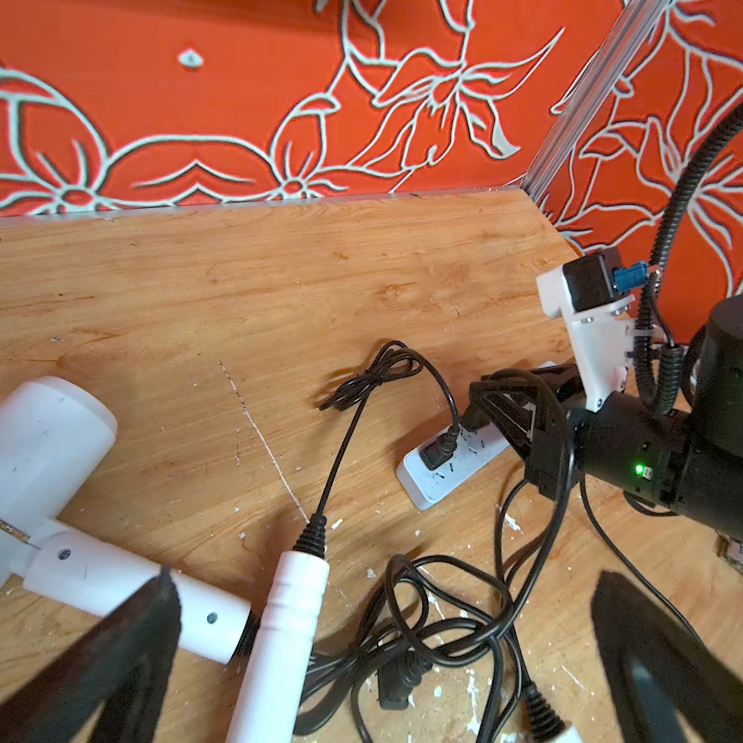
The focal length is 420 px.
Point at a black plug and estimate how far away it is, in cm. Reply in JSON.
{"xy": [399, 677], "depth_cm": 26.8}
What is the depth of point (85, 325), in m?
0.35
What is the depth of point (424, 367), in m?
0.44
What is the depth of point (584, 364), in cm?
25.7
